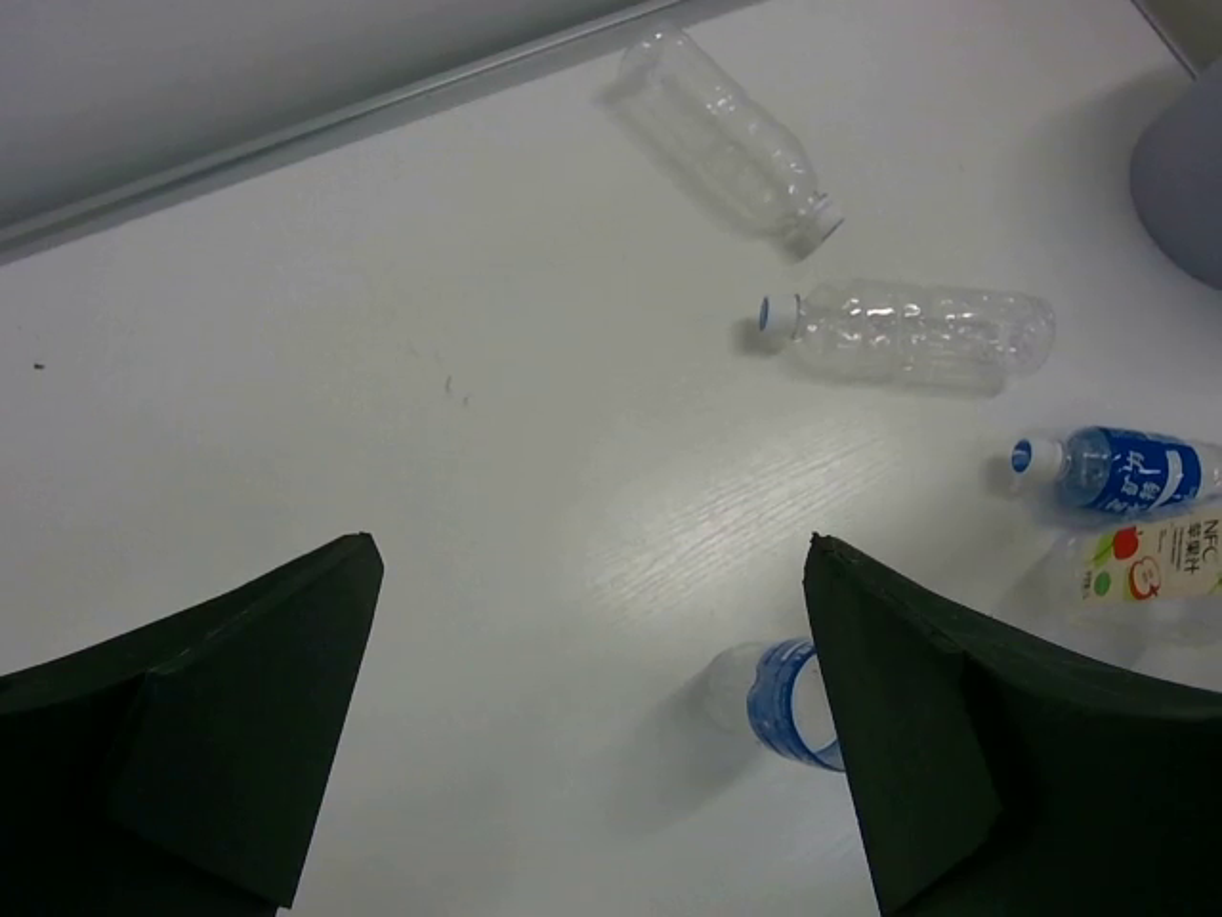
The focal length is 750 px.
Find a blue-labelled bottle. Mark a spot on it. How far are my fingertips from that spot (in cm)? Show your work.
Where the fingertips would meet: at (584, 552), depth ≈ 14.9 cm
Blue-labelled bottle: at (1104, 469), depth ≈ 51.9 cm
Forward = object depth - fingertip depth = 51.9 - 14.9 = 37.0 cm
Right of the fingertips ≈ 34.7 cm
Down from the fingertips ≈ -1.1 cm
Distance = √(forward² + right² + down²) = √(37.0² + 34.7² + (-1.1)²) = 50.7 cm
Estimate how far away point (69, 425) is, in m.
0.50
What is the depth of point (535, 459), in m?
0.53
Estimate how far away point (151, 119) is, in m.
0.55
